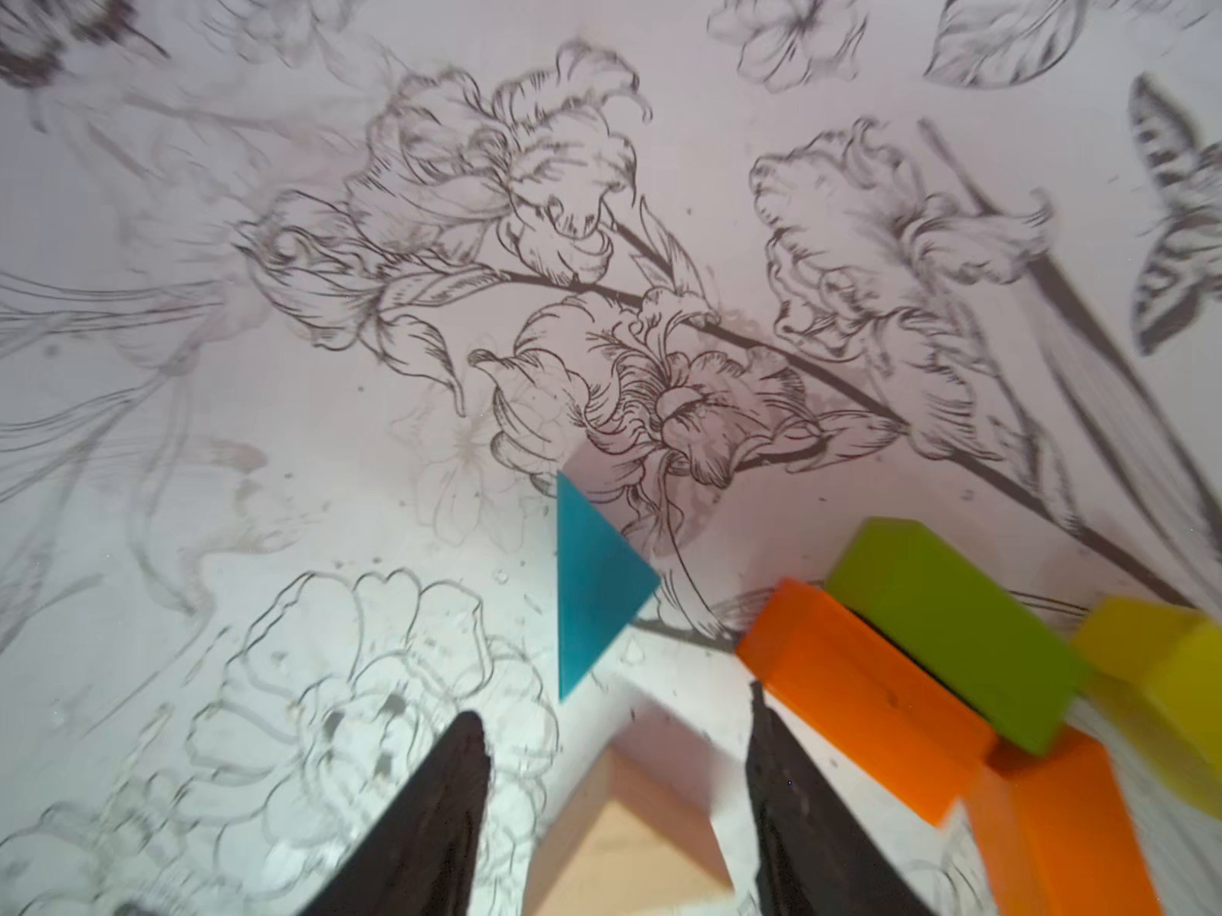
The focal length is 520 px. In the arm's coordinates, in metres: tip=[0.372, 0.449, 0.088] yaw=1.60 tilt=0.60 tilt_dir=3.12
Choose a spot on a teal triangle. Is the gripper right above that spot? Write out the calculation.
Teal triangle: at (597, 589)
Going straight down, the gripper lands at: (608, 648)
Error right in the image: about -0.003 m
Error up in the image: about 0.021 m
Image right, in the arm's axes = (cos(yaw), sin(yaw)) = (cos(1.60), sin(1.60)) = (-0.029, 1.000)
Image up, in the arm's axes = (-sin(yaw), cos(yaw)) = (-1.000, -0.029)
Move = error right * image right + error up * image up = -0.003 * (-0.029, 1.000) + 0.021 * (-1.000, -0.029) = (-0.021, -0.004) m
Goal = tip + move = (0.372, 0.449) + (-0.021, -0.004) = (0.351, 0.445) m
Distance to move = sqrt((-0.021)^2 + (-0.004)^2) = 0.021 m
Lined up (within 0.02 m)? 0.021 >= 0.02, so no
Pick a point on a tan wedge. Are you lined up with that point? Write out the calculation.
Tan wedge: at (625, 841)
Going straight down, the gripper lands at: (608, 648)
Error right in the image: about 0.005 m
Error up in the image: about -0.040 m
Image right, in the arm's axes = (cos(yaw), sin(yaw)) = (cos(1.60), sin(1.60)) = (-0.029, 1.000)
Image up, in the arm's axes = (-sin(yaw), cos(yaw)) = (-1.000, -0.029)
Move = error right * image right + error up * image up = 0.005 * (-0.029, 1.000) + (-0.040) * (-1.000, -0.029) = (0.040, 0.006) m
Goal = tip + move = (0.372, 0.449) + (0.040, 0.006) = (0.412, 0.455) m
Distance to move = sqrt(0.040^2 + 0.006^2) = 0.040 m
Lined up (within 0.02 m)? 0.040 >= 0.02, so no
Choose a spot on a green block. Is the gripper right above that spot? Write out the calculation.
Green block: at (950, 625)
Going straight down, the gripper lands at: (608, 648)
Error right in the image: about 0.098 m
Error up in the image: about 0.011 m
Image right, in the arm's axes = (cos(yaw), sin(yaw)) = (cos(1.60), sin(1.60)) = (-0.029, 1.000)
Image up, in the arm's axes = (-sin(yaw), cos(yaw)) = (-1.000, -0.029)
Move = error right * image right + error up * image up = 0.098 * (-0.029, 1.000) + 0.011 * (-1.000, -0.029) = (-0.014, 0.098) m
Goal = tip + move = (0.372, 0.449) + (-0.014, 0.098) = (0.358, 0.547) m
Distance to move = sqrt((-0.014)^2 + 0.098^2) = 0.099 m
Lined up (within 0.02 m)? 0.099 >= 0.02, so no
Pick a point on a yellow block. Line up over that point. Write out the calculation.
Yellow block: at (1215, 714)
Going straight down, the gripper lands at: (608, 648)
Error right in the image: about 0.178 m
Error up in the image: about -0.012 m
Image right, in the arm's axes = (cos(yaw), sin(yaw)) = (cos(1.60), sin(1.60)) = (-0.029, 1.000)
Image up, in the arm's axes = (-sin(yaw), cos(yaw)) = (-1.000, -0.029)
Move = error right * image right + error up * image up = 0.178 * (-0.029, 1.000) + (-0.012) * (-1.000, -0.029) = (0.007, 0.178) m
Goal = tip + move = (0.372, 0.449) + (0.007, 0.178) = (0.379, 0.627) m
Distance to move = sqrt(0.007^2 + 0.178^2) = 0.178 m
Lined up to begin with (within 0.02 m)? 0.178 >= 0.02, so no
